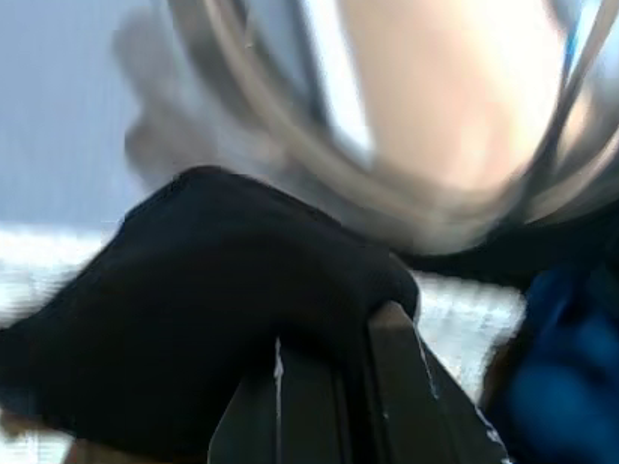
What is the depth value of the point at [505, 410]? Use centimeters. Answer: 32.0 cm.
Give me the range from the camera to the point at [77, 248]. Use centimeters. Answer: 24.5 cm.
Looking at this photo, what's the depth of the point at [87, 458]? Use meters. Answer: 0.237 m.
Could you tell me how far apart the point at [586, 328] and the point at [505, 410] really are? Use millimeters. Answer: 60 mm.
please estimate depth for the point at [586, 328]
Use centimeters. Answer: 30.9 cm.
